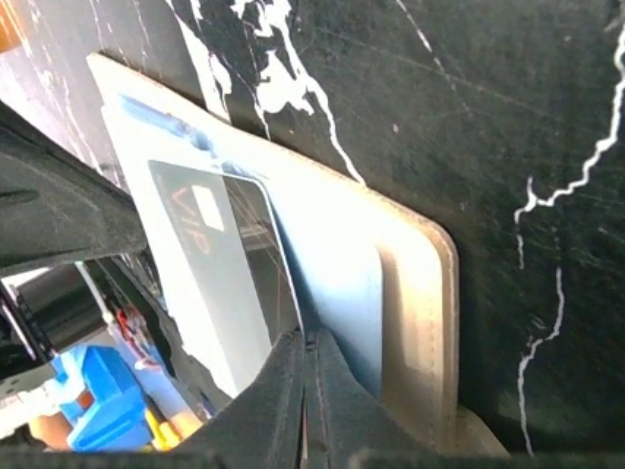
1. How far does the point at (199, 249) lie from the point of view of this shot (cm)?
18.2
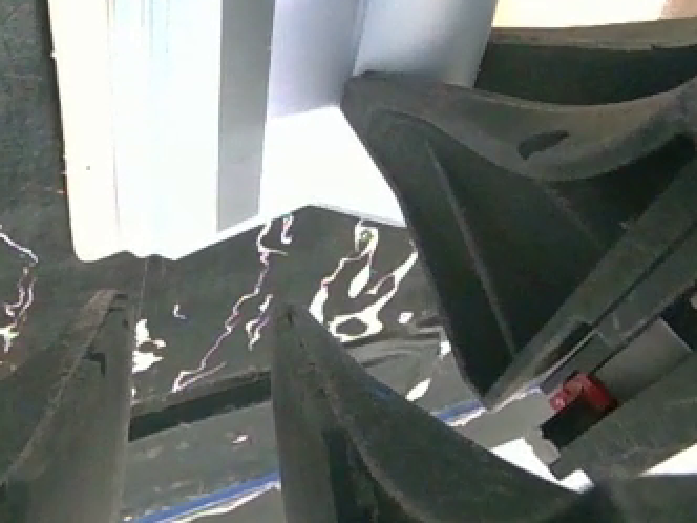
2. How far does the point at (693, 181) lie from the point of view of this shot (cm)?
12.0
